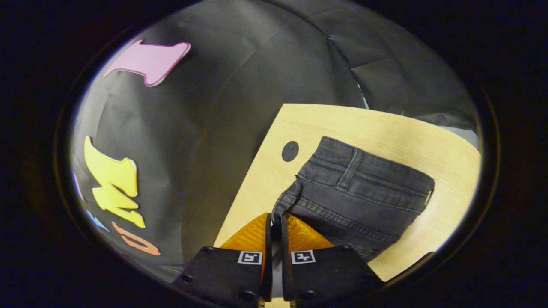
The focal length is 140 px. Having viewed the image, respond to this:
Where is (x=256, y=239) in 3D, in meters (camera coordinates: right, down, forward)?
(-0.013, 0.065, 0.080)

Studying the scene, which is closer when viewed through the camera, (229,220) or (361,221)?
(361,221)

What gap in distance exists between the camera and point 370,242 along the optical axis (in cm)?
9.1

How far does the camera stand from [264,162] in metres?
0.359

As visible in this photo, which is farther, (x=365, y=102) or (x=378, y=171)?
(x=365, y=102)

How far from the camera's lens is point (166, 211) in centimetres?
26.9

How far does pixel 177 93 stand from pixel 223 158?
21.8 centimetres

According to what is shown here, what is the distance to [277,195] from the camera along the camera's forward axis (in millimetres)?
283

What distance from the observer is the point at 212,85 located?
0.245m

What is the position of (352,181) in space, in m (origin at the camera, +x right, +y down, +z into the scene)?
(0.080, 0.028, 0.123)

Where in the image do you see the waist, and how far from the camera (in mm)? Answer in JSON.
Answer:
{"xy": [364, 184], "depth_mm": 118}

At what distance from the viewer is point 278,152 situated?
1.084 feet

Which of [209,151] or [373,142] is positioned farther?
[209,151]

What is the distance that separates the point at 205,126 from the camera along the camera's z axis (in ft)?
0.909

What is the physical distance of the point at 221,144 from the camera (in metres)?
0.319

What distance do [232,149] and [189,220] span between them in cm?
29.9

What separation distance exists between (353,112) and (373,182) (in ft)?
0.501

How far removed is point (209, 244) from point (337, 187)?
0.612 metres
